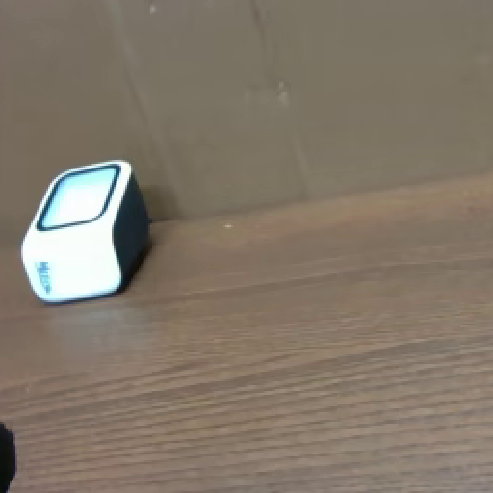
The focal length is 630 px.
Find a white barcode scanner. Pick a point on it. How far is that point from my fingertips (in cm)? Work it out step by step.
Where the fingertips would meet: pixel (330, 449), depth ≈ 9.5 cm
White barcode scanner: pixel (87, 239), depth ≈ 55.0 cm
Ahead = object depth − fingertip depth = 55.0 − 9.5 = 45.5 cm
Right of the fingertips ≈ -21.5 cm
Down from the fingertips ≈ -1.8 cm
Distance = √(ahead² + right² + down²) = √(45.5² + (-21.5)² + (-1.8)²) = 50.4 cm
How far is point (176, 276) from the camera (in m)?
0.576
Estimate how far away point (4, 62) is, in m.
0.650
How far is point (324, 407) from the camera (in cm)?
37.4
